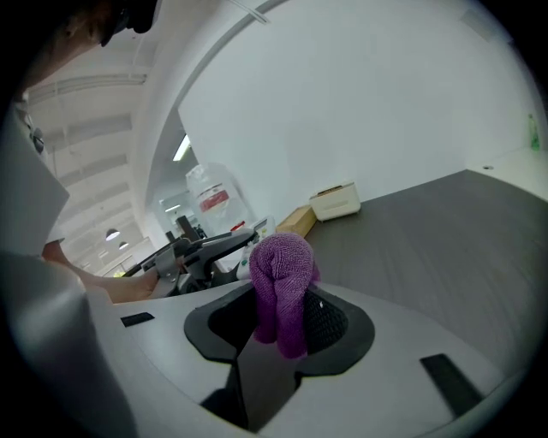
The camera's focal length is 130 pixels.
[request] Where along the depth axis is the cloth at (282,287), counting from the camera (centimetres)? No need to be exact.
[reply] It's 9 cm away.
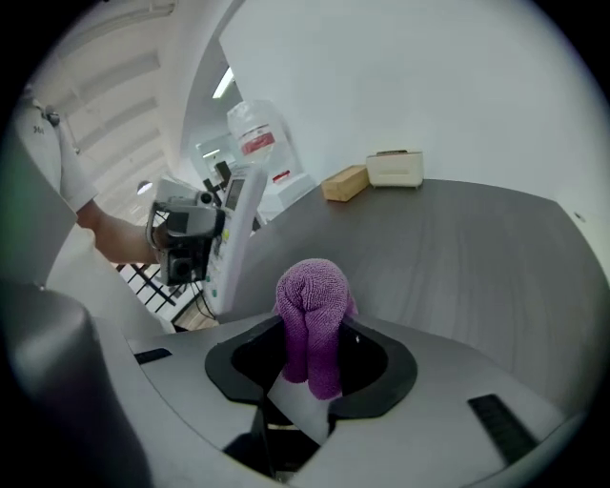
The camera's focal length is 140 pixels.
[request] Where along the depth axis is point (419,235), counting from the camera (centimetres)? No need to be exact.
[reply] It's 28 cm away.
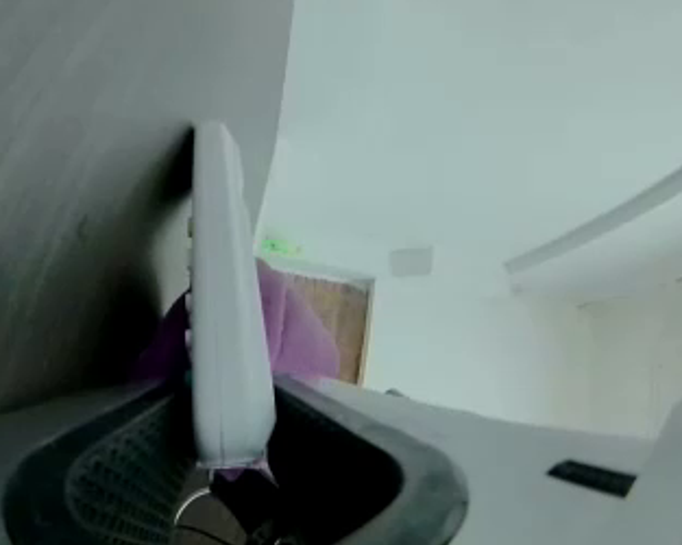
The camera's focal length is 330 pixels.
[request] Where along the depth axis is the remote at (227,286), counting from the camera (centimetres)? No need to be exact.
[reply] It's 10 cm away.
